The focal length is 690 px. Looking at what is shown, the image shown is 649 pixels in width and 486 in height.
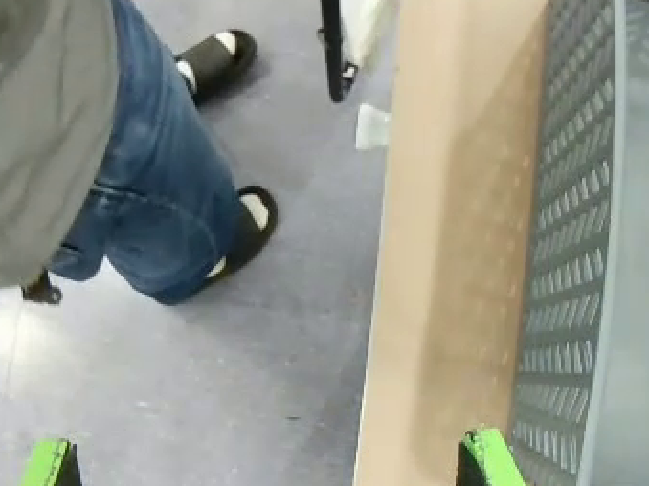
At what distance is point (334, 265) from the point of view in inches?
45.72

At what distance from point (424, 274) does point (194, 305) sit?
33.33 inches

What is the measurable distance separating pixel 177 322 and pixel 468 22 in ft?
2.873

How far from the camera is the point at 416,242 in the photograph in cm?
35.5

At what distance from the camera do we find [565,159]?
0.997ft

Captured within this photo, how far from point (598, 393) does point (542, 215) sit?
0.132 meters

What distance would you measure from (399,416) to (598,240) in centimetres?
14.6

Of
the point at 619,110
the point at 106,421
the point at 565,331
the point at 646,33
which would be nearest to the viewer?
the point at 619,110

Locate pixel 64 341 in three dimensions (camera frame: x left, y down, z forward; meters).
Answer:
(0.450, 0.170, 1.138)

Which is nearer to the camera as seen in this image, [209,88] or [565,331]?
[565,331]

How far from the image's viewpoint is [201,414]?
111.9 cm

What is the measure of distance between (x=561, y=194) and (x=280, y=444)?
901mm

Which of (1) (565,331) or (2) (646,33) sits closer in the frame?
(1) (565,331)

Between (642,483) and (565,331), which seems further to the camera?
(642,483)

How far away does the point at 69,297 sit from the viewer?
115.2cm

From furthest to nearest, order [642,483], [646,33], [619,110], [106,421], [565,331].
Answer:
[106,421], [646,33], [642,483], [565,331], [619,110]

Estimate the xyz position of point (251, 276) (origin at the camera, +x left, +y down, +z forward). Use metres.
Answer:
(0.122, 0.056, 1.158)

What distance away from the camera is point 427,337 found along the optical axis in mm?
347

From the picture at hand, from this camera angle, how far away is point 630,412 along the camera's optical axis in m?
0.340

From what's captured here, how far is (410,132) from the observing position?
364 mm

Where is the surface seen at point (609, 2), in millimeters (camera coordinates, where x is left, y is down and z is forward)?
(-113, -95, 248)

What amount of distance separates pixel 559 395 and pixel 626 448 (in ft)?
0.374

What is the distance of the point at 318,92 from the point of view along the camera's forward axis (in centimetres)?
121.5
